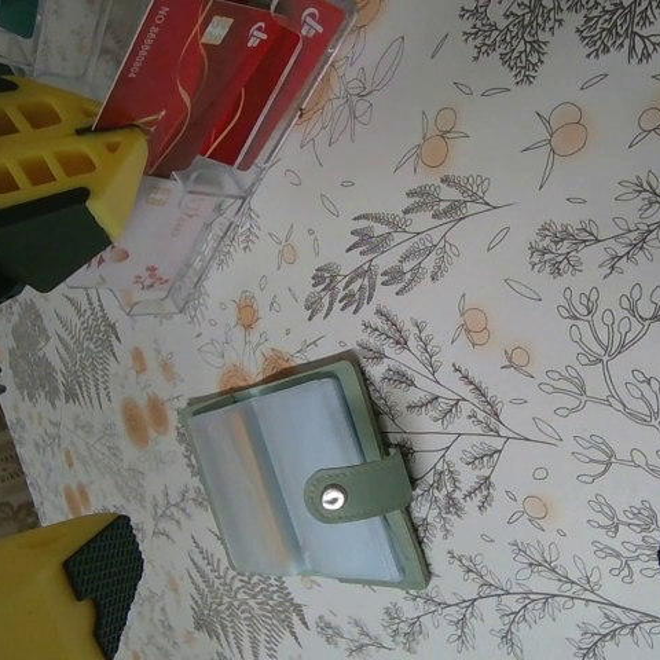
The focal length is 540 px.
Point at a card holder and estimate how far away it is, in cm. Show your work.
Position in the image: (256, 443)
Opposite edges: (273, 381), (338, 580)
Apparent size = sqrt((338 - 273)^2 + (580 - 381)^2) = 209 px
Actual size: about 10.1 cm
Depth = focal length * actual size / apparent size = 540 * 10.1 / 209 = 26.1 cm
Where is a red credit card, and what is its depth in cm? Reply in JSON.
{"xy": [198, 51], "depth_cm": 18.1}
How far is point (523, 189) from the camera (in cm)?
16.8
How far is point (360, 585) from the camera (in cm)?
26.3
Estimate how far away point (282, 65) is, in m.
0.20
